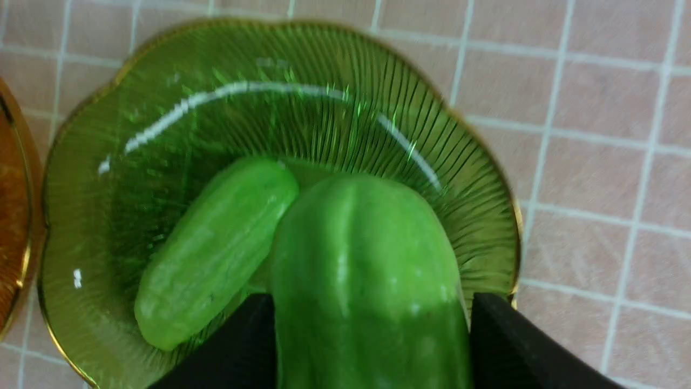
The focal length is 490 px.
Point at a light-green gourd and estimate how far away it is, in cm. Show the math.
Location: (216, 251)
Opposite edges: (147, 341), (284, 167)
Apparent size = √((284 − 147)² + (341 − 167)²) = 221 px
Real size ≈ 11.5 cm
Depth = focal length × real size / apparent size = 490 × 11.5 / 221 = 25.5 cm
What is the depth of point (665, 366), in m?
0.254
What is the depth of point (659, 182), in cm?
25.5
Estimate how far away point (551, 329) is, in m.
0.264
